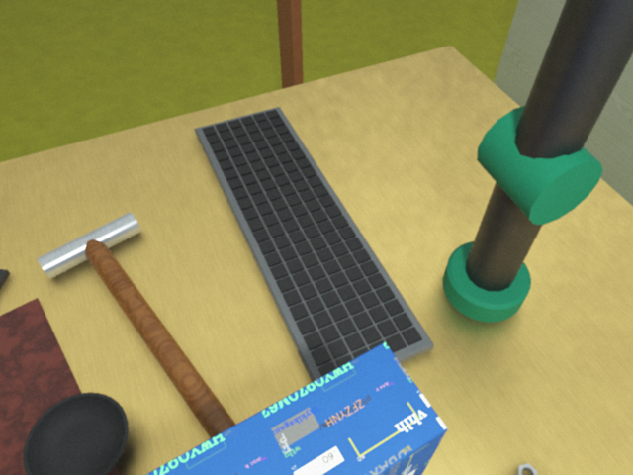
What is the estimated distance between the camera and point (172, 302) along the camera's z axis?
22.97 inches

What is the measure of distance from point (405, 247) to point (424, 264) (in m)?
0.03

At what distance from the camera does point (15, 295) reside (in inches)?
23.25

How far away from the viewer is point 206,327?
564 millimetres

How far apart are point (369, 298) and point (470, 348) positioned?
0.392 feet

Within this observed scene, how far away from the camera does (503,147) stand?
0.43 m

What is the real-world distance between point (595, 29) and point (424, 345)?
0.33m

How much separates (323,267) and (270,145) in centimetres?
22.0

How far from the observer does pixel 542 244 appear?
63.2cm

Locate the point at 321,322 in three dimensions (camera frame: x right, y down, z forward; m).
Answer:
(0.006, 0.089, 0.547)

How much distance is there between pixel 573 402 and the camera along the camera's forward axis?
507 mm

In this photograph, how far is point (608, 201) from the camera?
679mm

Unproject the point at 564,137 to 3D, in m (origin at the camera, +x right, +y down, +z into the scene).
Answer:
(0.187, -0.076, 0.383)

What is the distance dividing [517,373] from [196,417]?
0.32 m

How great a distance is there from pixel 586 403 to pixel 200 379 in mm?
381

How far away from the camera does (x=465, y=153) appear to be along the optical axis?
2.419ft

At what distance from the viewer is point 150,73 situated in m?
2.32

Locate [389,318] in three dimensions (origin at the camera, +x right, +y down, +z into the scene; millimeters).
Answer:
(78, 86, 553)
